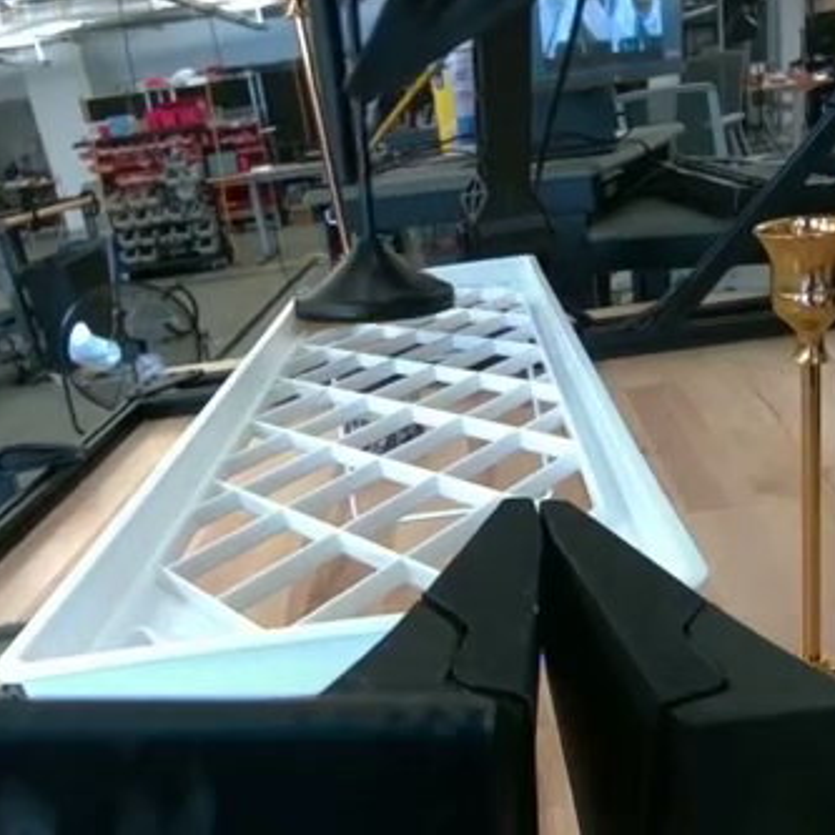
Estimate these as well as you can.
Query: Are the gripper and the gold candle stick holder located at (811, 241) aligned to within 4 cm? Reply YES or NO.
Result: NO
Query: For this image, determine the depth of the gold candle stick holder located at (811, 241). (in centimetres) Just the number.
Result: 24.4
